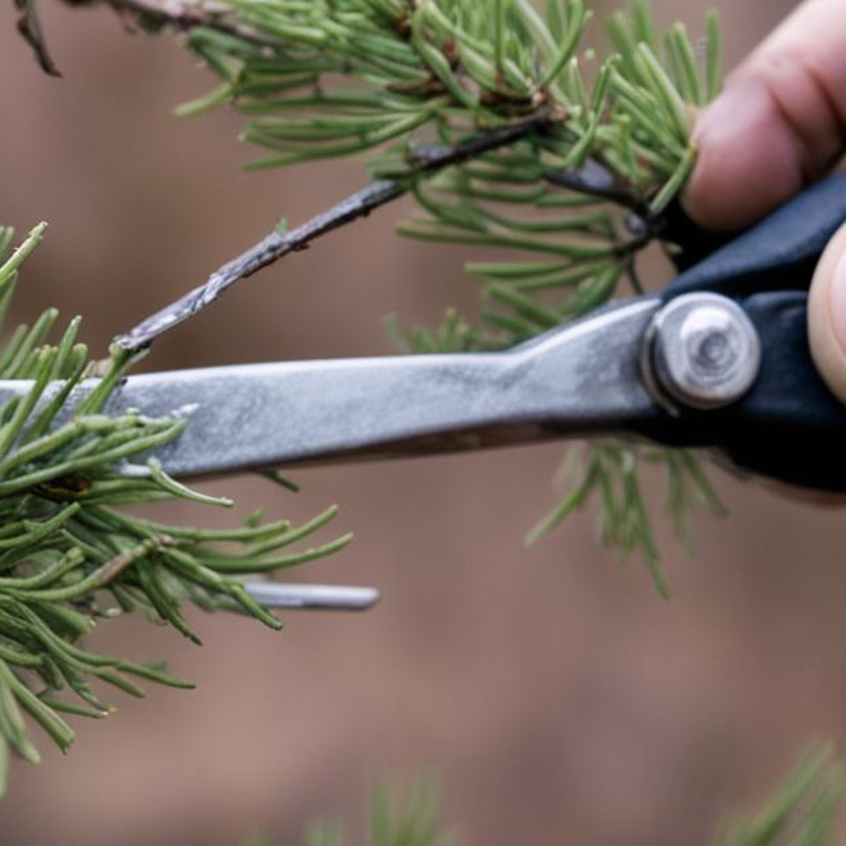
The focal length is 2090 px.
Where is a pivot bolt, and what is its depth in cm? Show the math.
Position in the image: (703, 352)
Edge pixels: (685, 295), (724, 406)
Apparent size = √((724 - 685)² + (406 - 295)²) = 118 px
Actual size ≈ 1.1 cm
Depth = focal length · actual size / apparent size = 2090 · 1.1 / 118 = 19.5 cm
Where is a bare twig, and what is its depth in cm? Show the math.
Position in the image: (328, 224)
Edge pixels: (113, 340), (544, 107)
Apparent size = √((544 - 113)² + (340 - 107)²) = 490 px
Actual size ≈ 4.1 cm
Depth = focal length · actual size / apparent size = 2090 · 4.1 / 490 = 17.5 cm
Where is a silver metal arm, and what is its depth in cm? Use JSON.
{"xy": [379, 400], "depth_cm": 18.0}
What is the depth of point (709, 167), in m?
0.210
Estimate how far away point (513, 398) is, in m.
0.190
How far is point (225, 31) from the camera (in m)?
0.214
